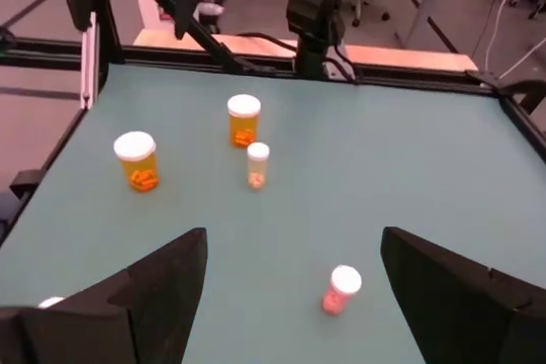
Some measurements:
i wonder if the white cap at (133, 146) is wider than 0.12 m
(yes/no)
No.
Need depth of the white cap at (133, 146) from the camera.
0.380 m.
